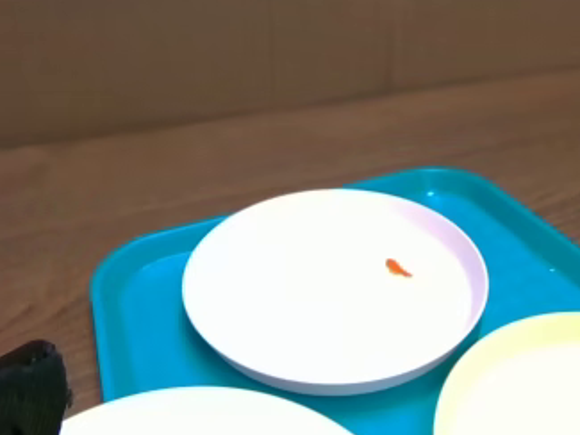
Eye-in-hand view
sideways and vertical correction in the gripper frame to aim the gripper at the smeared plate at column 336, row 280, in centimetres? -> Go 0.5 centimetres to the left and 16.0 centimetres down.
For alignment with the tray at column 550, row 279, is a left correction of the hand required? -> No
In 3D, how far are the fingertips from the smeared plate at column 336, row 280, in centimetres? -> The gap is 28.5 centimetres.
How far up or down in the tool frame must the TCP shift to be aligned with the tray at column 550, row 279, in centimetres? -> The gripper's vertical error to the tray at column 550, row 279, expressed in its own frame, is 16.3 centimetres down.
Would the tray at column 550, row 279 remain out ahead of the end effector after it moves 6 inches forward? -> Yes
